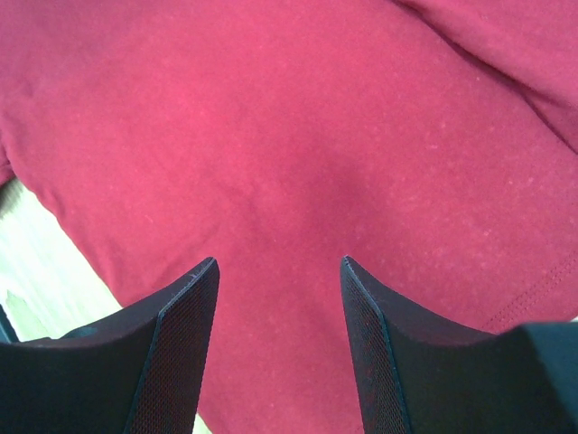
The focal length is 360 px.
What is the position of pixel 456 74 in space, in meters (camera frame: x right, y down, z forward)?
(0.105, -0.092, 0.224)

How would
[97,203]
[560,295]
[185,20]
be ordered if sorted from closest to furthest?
1. [560,295]
2. [185,20]
3. [97,203]

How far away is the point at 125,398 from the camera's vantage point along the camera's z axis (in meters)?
0.067

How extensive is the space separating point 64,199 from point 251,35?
210 mm

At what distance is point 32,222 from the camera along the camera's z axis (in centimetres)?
31.9

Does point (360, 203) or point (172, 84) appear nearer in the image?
point (360, 203)

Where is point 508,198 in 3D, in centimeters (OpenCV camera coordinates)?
(13.3, -1.3, 21.6)

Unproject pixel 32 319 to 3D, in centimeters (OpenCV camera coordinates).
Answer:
(-23.6, 9.2, 32.0)

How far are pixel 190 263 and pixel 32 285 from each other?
0.167m

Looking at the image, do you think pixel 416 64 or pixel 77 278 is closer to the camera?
pixel 416 64

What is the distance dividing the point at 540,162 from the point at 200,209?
0.753ft

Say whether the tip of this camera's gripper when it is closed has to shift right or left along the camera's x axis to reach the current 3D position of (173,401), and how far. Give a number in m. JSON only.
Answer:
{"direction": "left", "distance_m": 0.025}

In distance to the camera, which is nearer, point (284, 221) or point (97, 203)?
point (284, 221)

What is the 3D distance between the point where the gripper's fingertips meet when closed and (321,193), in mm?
108

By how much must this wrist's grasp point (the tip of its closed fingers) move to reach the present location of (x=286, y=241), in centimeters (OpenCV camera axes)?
(0.3, -0.3, 10.4)

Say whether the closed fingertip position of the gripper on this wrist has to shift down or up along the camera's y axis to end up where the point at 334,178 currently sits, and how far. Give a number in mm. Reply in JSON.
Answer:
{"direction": "up", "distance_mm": 47}

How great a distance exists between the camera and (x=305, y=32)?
0.820 ft

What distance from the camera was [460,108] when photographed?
0.223 metres

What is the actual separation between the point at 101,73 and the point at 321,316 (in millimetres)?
268

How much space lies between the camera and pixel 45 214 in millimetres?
315

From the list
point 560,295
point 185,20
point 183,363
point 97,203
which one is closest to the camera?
point 183,363

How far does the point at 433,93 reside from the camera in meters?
0.227

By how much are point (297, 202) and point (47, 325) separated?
0.839 ft

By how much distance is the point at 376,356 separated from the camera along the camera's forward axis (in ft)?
0.295

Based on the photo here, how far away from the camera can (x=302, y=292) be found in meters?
0.250

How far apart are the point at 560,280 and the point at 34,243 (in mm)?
409

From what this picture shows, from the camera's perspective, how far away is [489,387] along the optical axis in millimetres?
45
